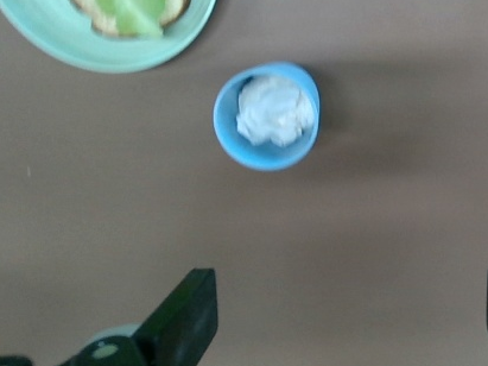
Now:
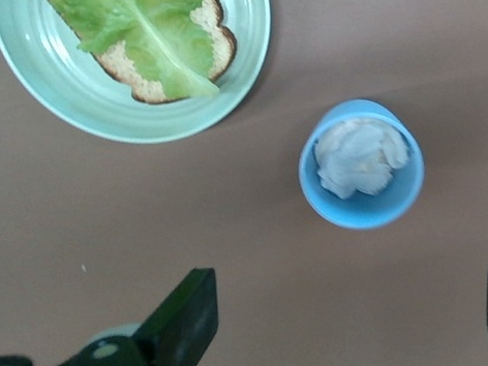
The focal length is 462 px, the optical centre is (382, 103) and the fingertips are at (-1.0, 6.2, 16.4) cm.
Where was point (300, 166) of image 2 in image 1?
[215, 107]
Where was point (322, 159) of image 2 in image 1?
[243, 107]
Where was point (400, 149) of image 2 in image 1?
[311, 112]
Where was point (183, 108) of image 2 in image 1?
[133, 45]
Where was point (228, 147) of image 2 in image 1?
[170, 87]
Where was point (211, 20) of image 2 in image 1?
out of view
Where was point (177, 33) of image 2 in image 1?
out of view
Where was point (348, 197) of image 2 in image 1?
[259, 145]
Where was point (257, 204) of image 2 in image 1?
[189, 142]
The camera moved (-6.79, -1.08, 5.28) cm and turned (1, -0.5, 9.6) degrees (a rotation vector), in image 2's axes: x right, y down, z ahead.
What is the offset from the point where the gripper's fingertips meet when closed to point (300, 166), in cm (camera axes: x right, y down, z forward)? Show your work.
In image 1: (215, 107)
Lens distortion: small
Corrected for the turn = (215, 107) rotated by (-1, 0.5, -9.6) degrees = (223, 142)
Shift in x = 223 - 300 = -77 px
Pixels from centre = 223 - 382 = -159 px
Depth = (focal length * move right - pixels from centre * move ahead) / shift = (462 * (-6.79) - (-159) * 5.28) / (-77) = (-3136.98 - (-839.52)) / (-77) = -2297.46 / (-77) = 29.8 cm
Right of the camera = (x - centre x) * depth / focal length = (300 - 382) * 29.8 / 462 = -5.3 cm
Down from the camera = (y - centre y) * depth / focal length = (166 - 103) * 29.8 / 462 = 4.1 cm
Offset = (right, down, depth) - fingertips = (-5.3, 4.1, 29.8) - (-1.0, 6.2, 16.4) = (-4.3, -2.1, 13.4) cm
Between the fingers? no
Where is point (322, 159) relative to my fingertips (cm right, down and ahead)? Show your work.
In image 1: (243, 107)
Lens distortion: small
Corrected for the turn = (243, 107) rotated by (-1, 0.5, -9.6) degrees = (251, 138)
Shift in x = 251 - 322 = -71 px
Pixels from centre = 251 - 382 = -131 px
Depth = (focal length * move right - pixels from centre * move ahead) / shift = (462 * (-6.79) - (-131) * 5.28) / (-71) = (-3136.98 - (-691.68)) / (-71) = -2445.3 / (-71) = 34.4 cm
Right of the camera = (x - centre x) * depth / focal length = (322 - 382) * 34.4 / 462 = -4.5 cm
Down from the camera = (y - centre y) * depth / focal length = (159 - 103) * 34.4 / 462 = 4.2 cm
Offset = (right, down, depth) - fingertips = (-4.5, 4.2, 34.4) - (-1.0, 6.2, 16.4) = (-3.5, -2.0, 18.0) cm
Between the fingers? no
